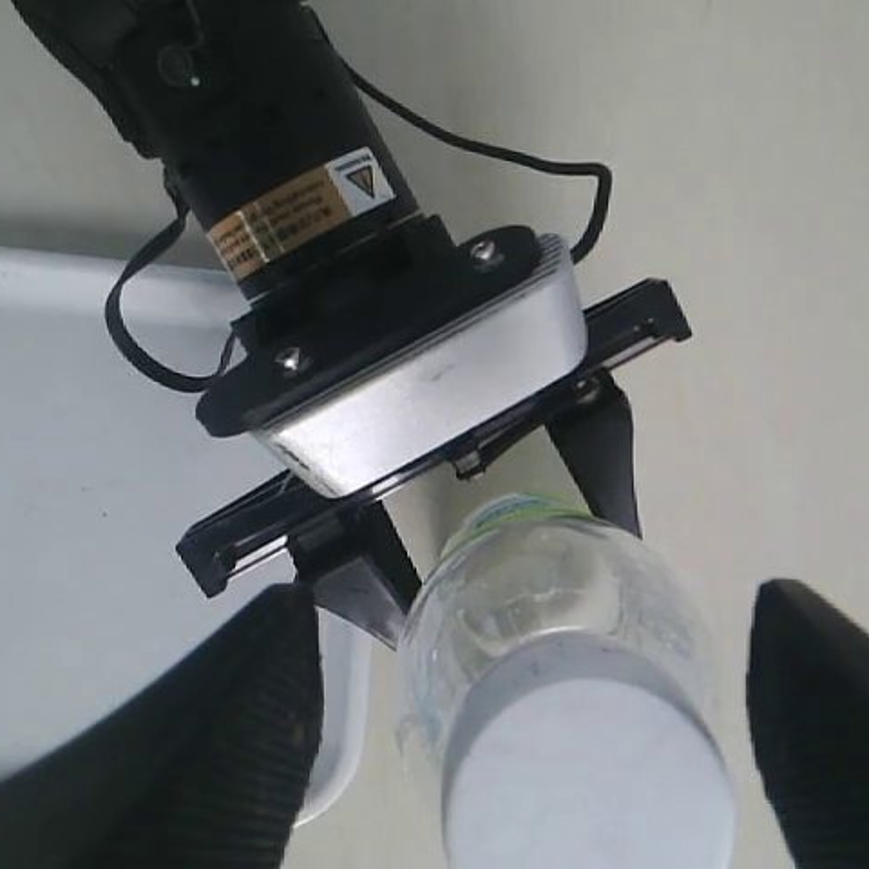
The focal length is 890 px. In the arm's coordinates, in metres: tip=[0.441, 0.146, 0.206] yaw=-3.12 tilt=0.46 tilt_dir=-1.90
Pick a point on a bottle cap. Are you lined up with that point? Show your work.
Bottle cap: pixel (585, 781)
Spot straight below the gripper: (535, 644)
Error right in the image ~ 0.005 m
Error up in the image ~ -0.016 m
Image right, in the arm's axes = (cos(yaw), sin(yaw)) = (cos(-3.12), sin(-3.12)) = (-1.000, -0.022)
Image up, in the arm's axes = (-sin(yaw), cos(yaw)) = (0.022, -1.000)
Move = error right * image right + error up * image up = 0.005 * (-1.000, -0.022) + (-0.016) * (0.022, -1.000) = (-0.005, 0.016) m
Target = tip + move = (0.441, 0.146) + (-0.005, 0.016) = (0.436, 0.162) m
Length of the move = sqrt((-0.005)**2 + 0.016**2) = 0.017 m
Lined up (within 0.02 m)? 0.017 < 0.02, so yes
